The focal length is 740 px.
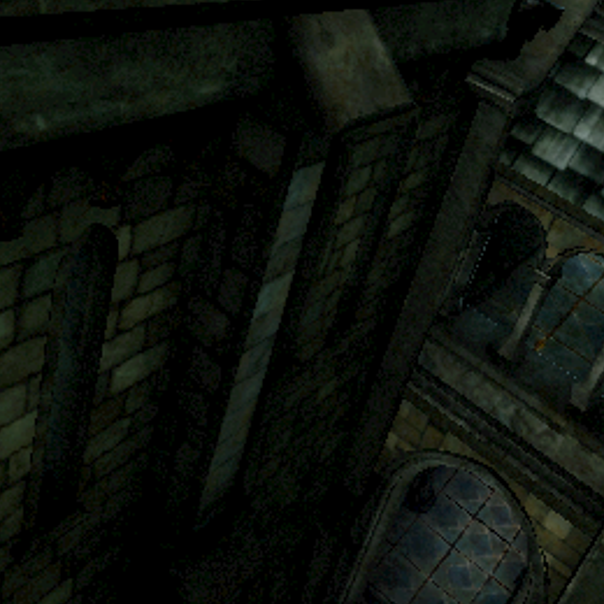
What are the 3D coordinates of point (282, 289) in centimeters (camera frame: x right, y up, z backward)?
(-10, 12, -558)

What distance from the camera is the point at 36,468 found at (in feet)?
18.1

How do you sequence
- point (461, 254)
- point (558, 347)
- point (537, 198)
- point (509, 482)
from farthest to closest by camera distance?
point (558, 347), point (509, 482), point (461, 254), point (537, 198)

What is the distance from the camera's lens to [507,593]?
45.2ft

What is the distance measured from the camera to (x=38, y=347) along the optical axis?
4.79 meters

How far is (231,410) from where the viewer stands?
611 cm

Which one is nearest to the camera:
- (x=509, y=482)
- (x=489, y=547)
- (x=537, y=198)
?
(x=537, y=198)

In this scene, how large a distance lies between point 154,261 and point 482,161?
3.81m

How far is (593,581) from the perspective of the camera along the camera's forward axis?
8629 mm

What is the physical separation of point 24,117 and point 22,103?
0.20ft

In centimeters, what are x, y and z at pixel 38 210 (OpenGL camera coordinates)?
(-128, 50, -411)

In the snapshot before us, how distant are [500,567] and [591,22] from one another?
10.3 meters

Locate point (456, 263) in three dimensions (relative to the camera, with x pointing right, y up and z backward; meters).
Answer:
(1.79, 0.43, -8.51)

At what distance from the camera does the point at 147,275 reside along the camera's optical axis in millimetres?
5115

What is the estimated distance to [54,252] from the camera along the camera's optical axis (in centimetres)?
438

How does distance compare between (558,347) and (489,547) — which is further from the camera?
(489,547)

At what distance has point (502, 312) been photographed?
10967mm

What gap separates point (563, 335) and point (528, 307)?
289cm

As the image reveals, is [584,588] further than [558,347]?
No

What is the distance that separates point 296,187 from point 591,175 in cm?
363

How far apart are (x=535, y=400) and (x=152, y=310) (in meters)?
4.73

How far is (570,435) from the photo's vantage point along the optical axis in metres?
8.28

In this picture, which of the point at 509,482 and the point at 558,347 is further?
the point at 558,347
